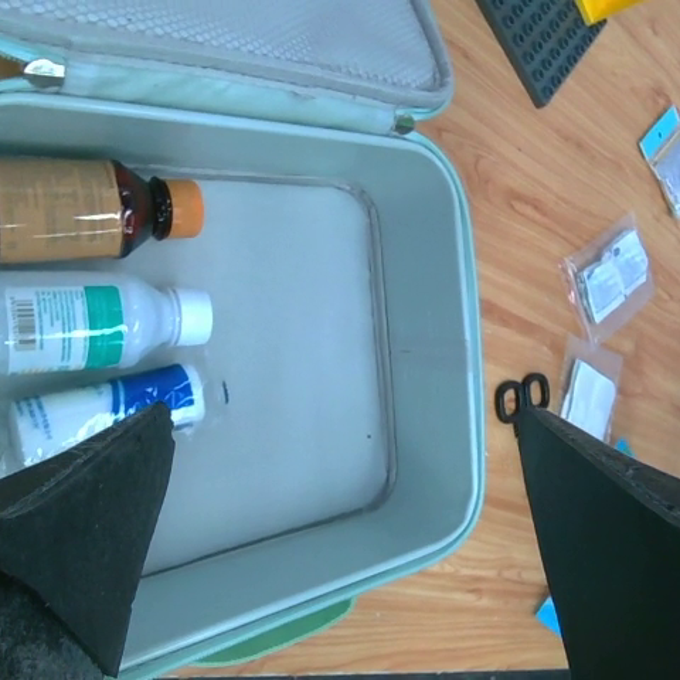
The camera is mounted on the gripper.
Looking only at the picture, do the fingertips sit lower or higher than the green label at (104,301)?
lower
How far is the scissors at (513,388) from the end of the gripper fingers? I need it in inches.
14.1 inches
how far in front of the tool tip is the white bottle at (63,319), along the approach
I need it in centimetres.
8.3 centimetres
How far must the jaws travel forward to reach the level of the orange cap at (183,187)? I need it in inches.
6.2 inches
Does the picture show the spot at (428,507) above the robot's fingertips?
no
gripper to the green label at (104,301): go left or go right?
left
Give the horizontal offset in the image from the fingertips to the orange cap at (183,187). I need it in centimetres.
7.8 centimetres to the left
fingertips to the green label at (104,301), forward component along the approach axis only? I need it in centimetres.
9.6 centimetres
